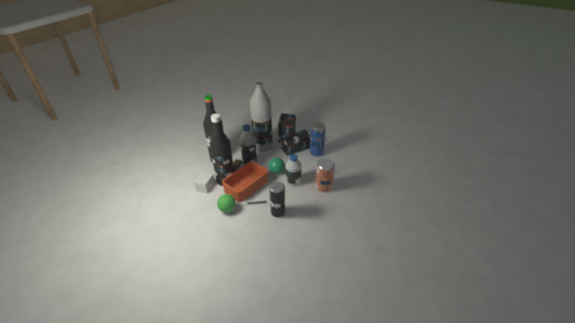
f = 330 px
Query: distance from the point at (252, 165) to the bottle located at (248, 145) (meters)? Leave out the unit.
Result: 0.08
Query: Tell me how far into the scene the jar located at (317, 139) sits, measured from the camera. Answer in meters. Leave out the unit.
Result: 1.38
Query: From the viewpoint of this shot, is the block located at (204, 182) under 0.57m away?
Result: no
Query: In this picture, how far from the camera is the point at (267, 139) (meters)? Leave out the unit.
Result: 1.44
